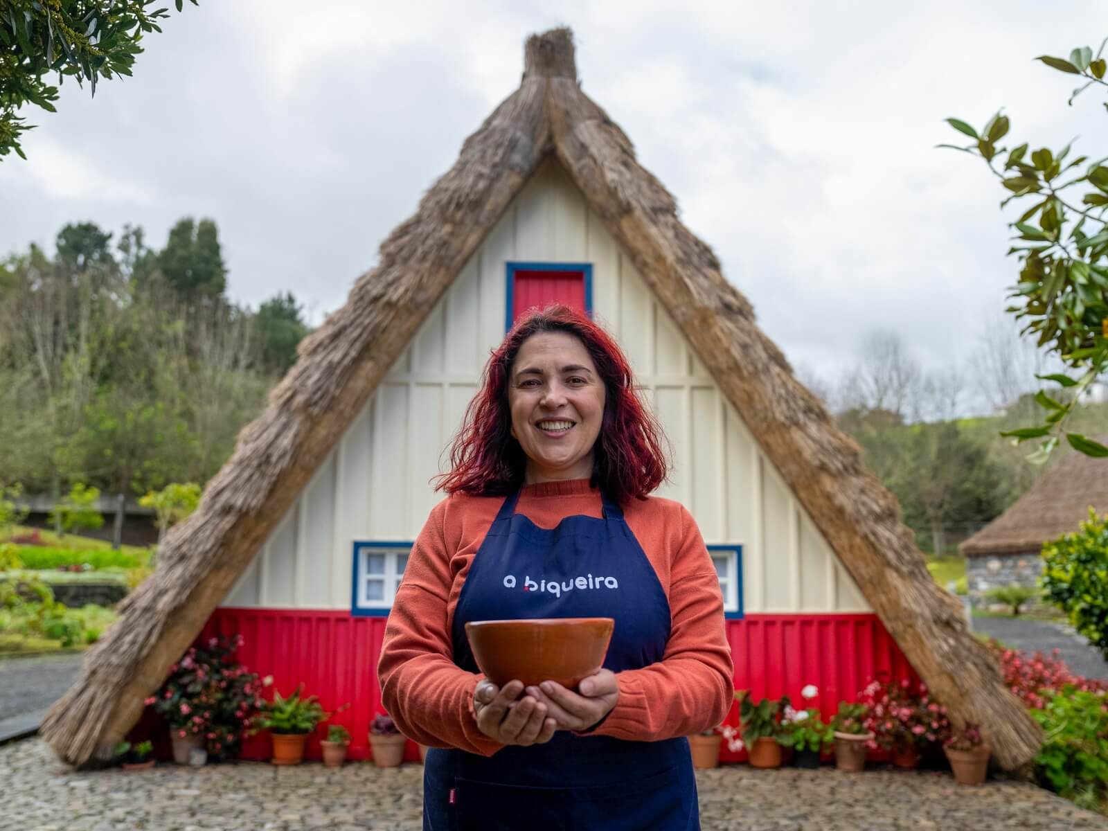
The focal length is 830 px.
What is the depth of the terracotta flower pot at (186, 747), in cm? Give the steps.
Endpoints: (171, 751), (206, 751)
Real span ≈ 21.6 cm
Span in the image = 206 − 171 = 35 px
Depth = focal length × real span / span in the image = 830 × 21.6 / 35 = 512.2 cm
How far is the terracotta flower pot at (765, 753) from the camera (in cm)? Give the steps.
Endpoints: (747, 753), (782, 753)
Real span ≈ 22.8 cm
Span in the image = 782 − 747 = 35 px
Depth = focal length × real span / span in the image = 830 × 22.8 / 35 = 540.7 cm
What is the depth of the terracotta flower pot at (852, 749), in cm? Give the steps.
Endpoints: (852, 733), (852, 772)
Real span ≈ 25.1 cm
Span in the image = 772 − 733 = 39 px
Depth = focal length × real span / span in the image = 830 × 25.1 / 39 = 534.2 cm
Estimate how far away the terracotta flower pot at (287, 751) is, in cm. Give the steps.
Endpoints: (271, 746), (306, 746)
Real span ≈ 22.3 cm
Span in the image = 306 − 271 = 35 px
Depth = focal length × real span / span in the image = 830 × 22.3 / 35 = 528.8 cm
